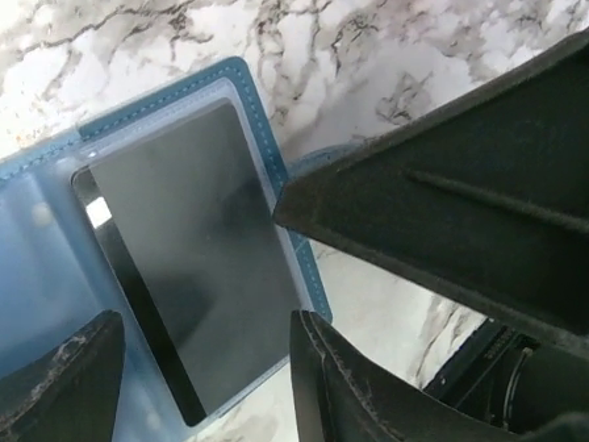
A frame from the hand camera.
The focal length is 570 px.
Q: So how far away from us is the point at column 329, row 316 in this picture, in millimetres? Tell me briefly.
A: The camera sees the point at column 329, row 316 at a depth of 218mm.
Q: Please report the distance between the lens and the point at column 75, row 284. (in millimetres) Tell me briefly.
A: Measured from the camera, the point at column 75, row 284 is 147mm away.
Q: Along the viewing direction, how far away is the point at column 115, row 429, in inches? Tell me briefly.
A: Seen from the camera, the point at column 115, row 429 lies at a depth of 6.2in.
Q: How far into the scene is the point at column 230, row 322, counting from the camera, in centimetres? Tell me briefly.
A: The point at column 230, row 322 lies at roughly 18.1cm from the camera.
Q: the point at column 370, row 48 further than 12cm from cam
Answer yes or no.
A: Yes.
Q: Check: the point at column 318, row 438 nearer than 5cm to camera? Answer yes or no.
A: No.
